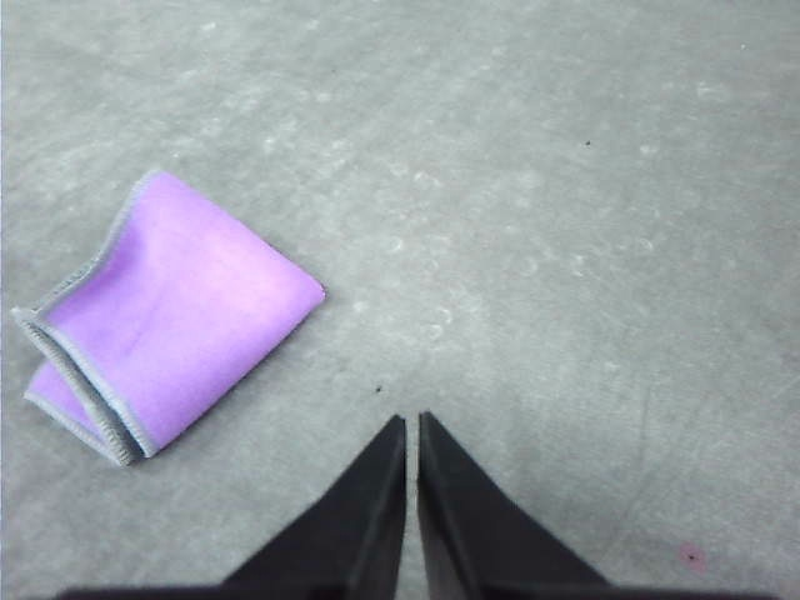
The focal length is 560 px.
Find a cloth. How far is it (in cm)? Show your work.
Location: (184, 299)
Endpoints: (56, 418), (245, 226)
Size in pixels = sqrt((245 - 56)^2 + (418 - 226)^2) = 269 px
True size: about 14.2 cm
Distance = focal length * true size / size in pixels = 560 * 14.2 / 269 = 29.6 cm
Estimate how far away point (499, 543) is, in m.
0.075
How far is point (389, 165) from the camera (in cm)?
40.5
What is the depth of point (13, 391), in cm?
31.0
